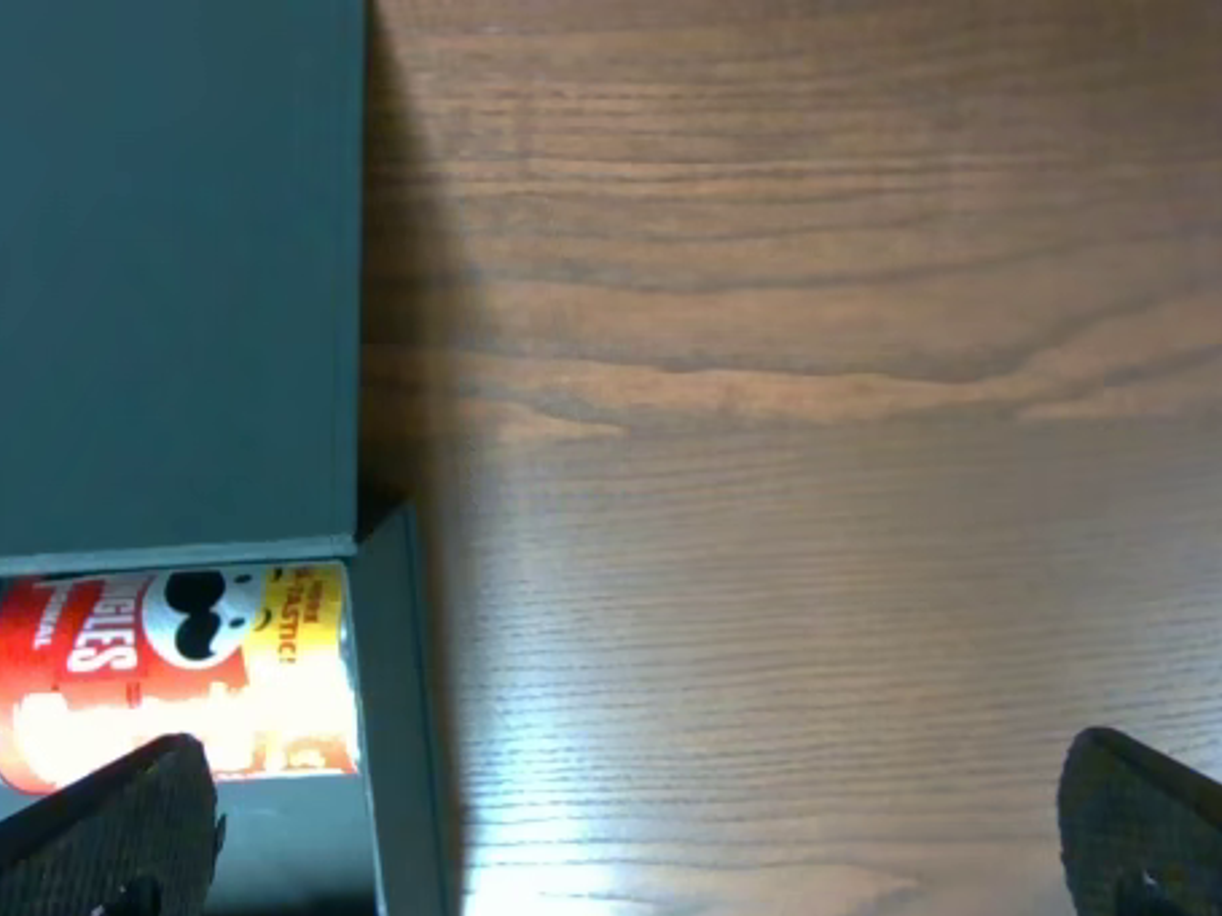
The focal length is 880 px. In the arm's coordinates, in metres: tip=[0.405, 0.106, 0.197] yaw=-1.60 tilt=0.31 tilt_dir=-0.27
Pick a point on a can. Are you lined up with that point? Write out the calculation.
Can: pixel (159, 675)
Going straight down, the gripper lands at: (578, 506)
Offset right in the picture ≈ -0.111 m
Offset up in the picture ≈ -0.034 m
Picture right, in the arm's axes = (cos(yaw), sin(yaw)) = (cos(-1.60), sin(-1.60)) = (-0.029, -1.000)
Picture up, in the arm's axes = (-sin(yaw), cos(yaw)) = (1.000, -0.029)
Move = offset right × picture right + offset up × picture up = -0.111 × (-0.029, -1.000) + (-0.034) × (1.000, -0.029) = (-0.031, 0.112) m
New position = tip + move = (0.405, 0.106) + (-0.031, 0.112) = (0.374, 0.218) m
Length of the move = √((-0.031)² + 0.112²) = 0.116 m
Lined up (within 0.02 m)? 0.116 ≥ 0.02, so no
